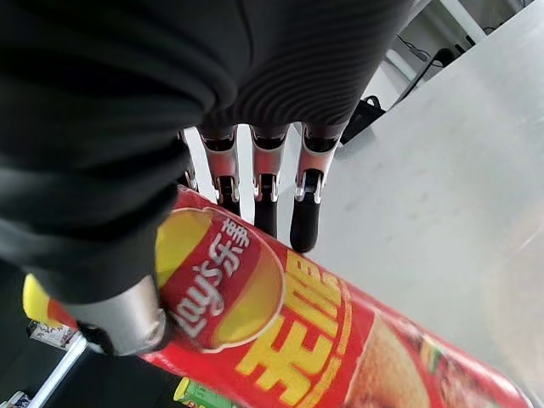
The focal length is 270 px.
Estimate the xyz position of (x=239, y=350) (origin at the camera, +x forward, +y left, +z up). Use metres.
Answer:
(0.098, 0.007, -0.048)

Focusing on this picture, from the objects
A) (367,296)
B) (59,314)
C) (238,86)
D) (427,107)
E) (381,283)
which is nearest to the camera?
(238,86)

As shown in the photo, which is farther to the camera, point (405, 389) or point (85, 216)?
point (405, 389)

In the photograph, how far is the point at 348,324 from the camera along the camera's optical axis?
10.9 centimetres

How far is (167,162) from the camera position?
0.061m

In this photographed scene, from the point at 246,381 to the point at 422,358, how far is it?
75mm

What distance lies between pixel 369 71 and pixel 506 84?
1.015 ft

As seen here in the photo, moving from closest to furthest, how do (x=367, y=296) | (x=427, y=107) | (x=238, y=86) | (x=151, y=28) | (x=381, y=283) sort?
1. (x=151, y=28)
2. (x=238, y=86)
3. (x=367, y=296)
4. (x=381, y=283)
5. (x=427, y=107)

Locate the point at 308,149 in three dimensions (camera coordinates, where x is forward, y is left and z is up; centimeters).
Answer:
(12.2, -2.3, 3.1)

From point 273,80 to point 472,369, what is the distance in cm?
14.7

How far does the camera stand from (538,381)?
121 mm

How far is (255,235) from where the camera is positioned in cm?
11.5

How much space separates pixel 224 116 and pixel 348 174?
1.356 ft

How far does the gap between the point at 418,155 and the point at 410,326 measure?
10.37 inches

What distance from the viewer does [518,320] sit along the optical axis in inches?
5.65

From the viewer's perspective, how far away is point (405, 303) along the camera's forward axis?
0.211m

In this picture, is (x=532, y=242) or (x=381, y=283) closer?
(x=532, y=242)

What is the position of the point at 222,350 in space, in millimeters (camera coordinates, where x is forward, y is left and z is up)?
(98, 13, -48)

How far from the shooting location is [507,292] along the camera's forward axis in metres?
0.157

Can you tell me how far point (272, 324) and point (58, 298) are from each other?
6.7 centimetres

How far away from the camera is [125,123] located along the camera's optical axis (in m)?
0.048

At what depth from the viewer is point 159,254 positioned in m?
0.098

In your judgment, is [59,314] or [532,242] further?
[532,242]
